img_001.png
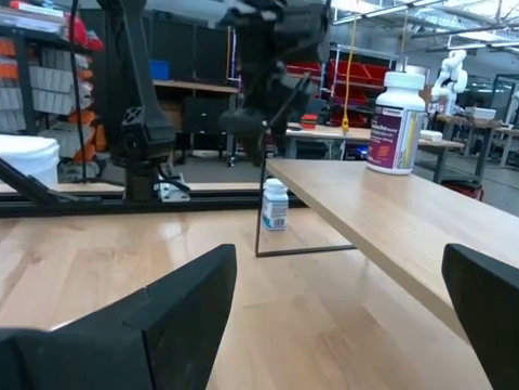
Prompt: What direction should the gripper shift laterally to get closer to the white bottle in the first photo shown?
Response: Right.

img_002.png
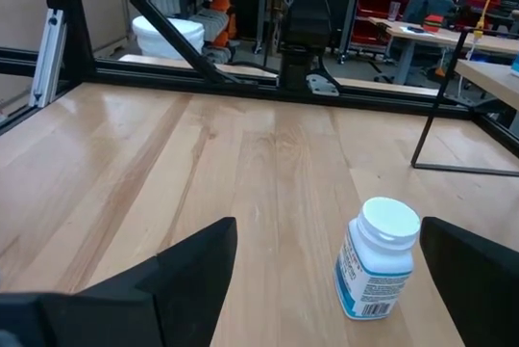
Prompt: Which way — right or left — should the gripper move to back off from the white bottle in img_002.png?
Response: Left.

